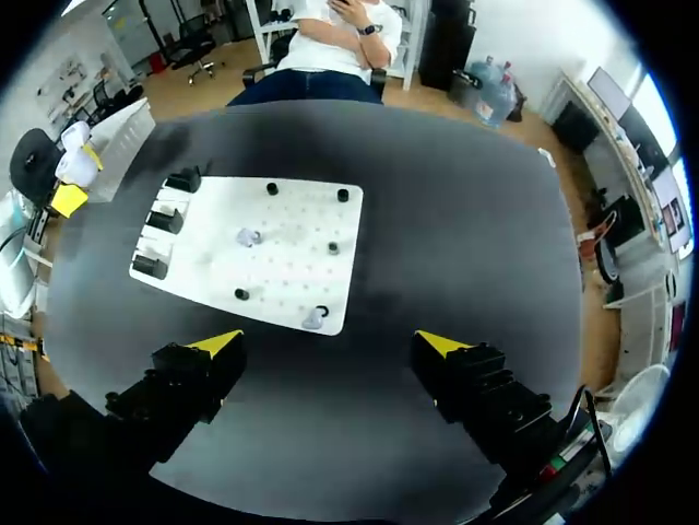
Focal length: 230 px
Determine the distance from pixel (455,220) to pixel (146,305). Give it in centimetres. Digits only.
39.5
Determine the distance from pixel (187,95) to pixel (252,445). Give it in centimetres. Digits only.
289.3
Determine the distance from pixel (208,144) to pixel (327,70). Give it in centimetres. Digits only.
70.3
Tell me the distance between the camera and pixel (327,70). Give it in centimetres. Digits only.
70.1
Between pixel (235,294) and pixel (208,144), what's closest to the camera?
pixel (235,294)
How far from the camera would you say pixel (252,445) is? Give it in centimetres. Digits only.
16.7
Please compare pixel (455,220) and pixel (187,95) and say which is nearer to the camera.
pixel (455,220)
